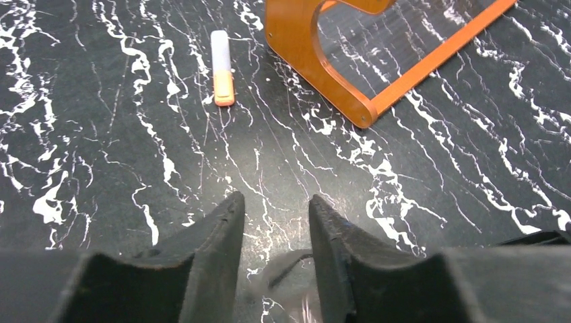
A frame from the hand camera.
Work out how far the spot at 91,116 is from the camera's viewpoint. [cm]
34.4 cm
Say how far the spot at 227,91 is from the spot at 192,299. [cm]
31.6 cm
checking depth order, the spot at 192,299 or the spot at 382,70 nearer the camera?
the spot at 192,299
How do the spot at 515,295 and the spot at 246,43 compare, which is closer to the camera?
the spot at 515,295
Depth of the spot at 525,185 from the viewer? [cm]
34.3 cm
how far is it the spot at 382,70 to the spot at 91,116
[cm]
37.8 cm
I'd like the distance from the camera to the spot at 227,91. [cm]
35.2 cm
